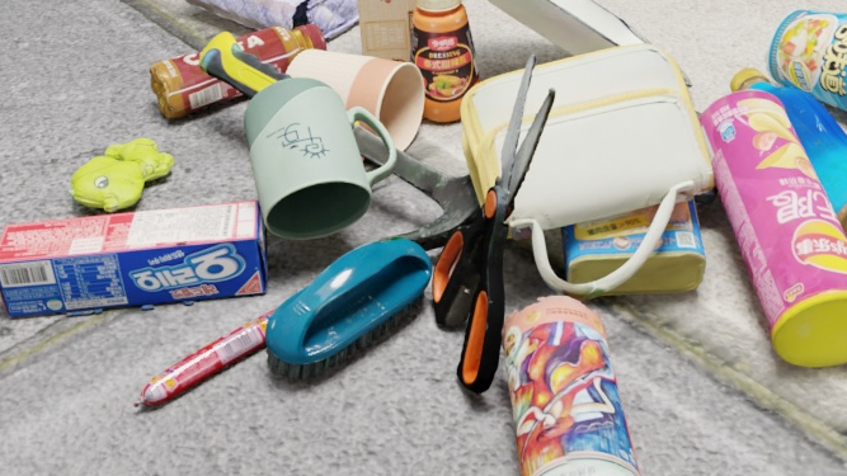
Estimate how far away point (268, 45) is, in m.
1.125
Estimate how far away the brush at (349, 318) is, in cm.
82.5
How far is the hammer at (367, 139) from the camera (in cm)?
97.8
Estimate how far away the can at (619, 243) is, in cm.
85.5
